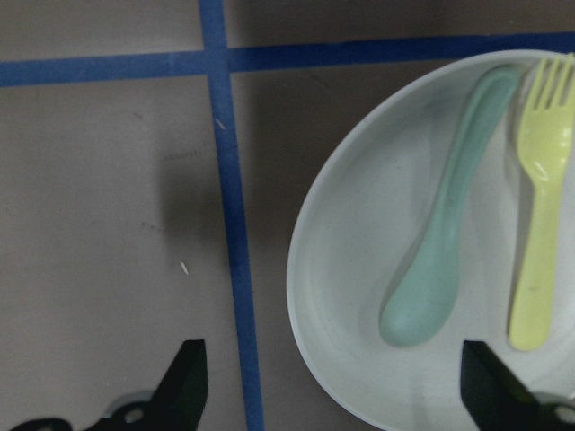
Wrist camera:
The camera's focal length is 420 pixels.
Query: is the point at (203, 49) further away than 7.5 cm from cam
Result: yes
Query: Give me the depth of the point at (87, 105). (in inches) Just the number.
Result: 7.3
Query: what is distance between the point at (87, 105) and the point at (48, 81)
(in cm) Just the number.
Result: 1.8
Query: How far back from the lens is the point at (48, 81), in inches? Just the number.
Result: 7.1
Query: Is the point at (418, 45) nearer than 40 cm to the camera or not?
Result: yes
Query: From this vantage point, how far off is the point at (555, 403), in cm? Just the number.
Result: 10.0
